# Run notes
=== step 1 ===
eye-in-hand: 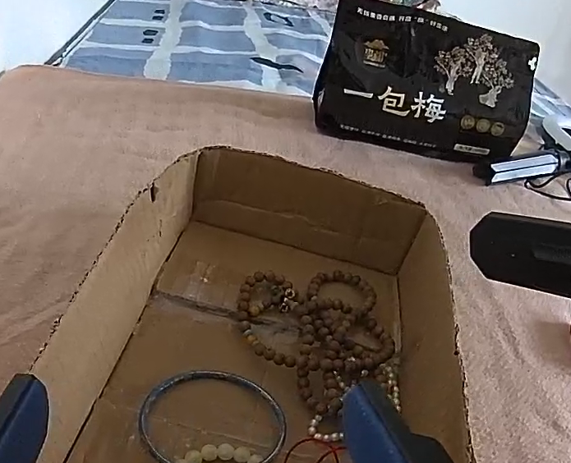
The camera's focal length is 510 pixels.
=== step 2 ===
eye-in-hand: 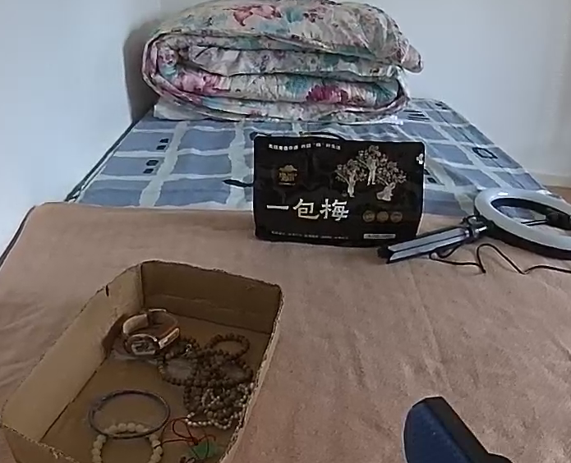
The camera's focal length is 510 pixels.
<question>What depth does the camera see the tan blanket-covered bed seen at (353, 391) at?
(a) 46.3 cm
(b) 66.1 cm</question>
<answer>(a)</answer>
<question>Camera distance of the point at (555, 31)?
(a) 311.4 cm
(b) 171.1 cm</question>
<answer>(b)</answer>
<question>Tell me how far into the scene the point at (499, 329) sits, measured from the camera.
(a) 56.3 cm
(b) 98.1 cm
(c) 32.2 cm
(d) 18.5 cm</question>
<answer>(a)</answer>
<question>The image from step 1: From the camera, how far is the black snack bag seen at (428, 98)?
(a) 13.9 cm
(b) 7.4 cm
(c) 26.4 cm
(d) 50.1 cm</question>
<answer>(d)</answer>
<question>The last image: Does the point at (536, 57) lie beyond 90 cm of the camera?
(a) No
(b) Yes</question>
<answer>(b)</answer>
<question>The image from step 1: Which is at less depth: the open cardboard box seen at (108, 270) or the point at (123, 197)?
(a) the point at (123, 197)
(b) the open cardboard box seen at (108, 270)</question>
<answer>(b)</answer>
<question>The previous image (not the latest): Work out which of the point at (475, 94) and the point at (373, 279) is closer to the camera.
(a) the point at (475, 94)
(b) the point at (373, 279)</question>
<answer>(b)</answer>
